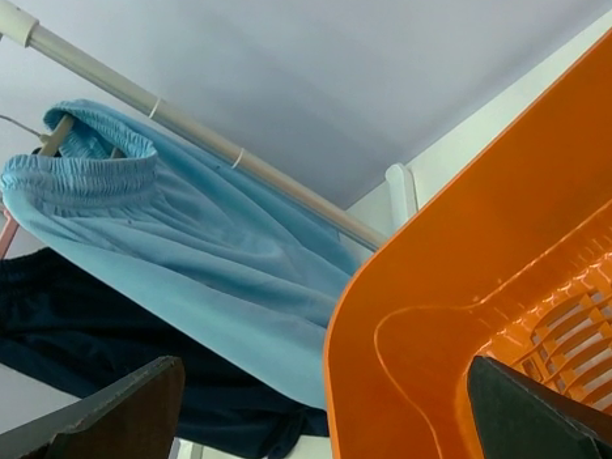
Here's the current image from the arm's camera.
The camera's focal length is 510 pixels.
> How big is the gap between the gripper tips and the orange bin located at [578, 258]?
about 13.3 inches
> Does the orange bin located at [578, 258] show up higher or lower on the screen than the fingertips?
higher
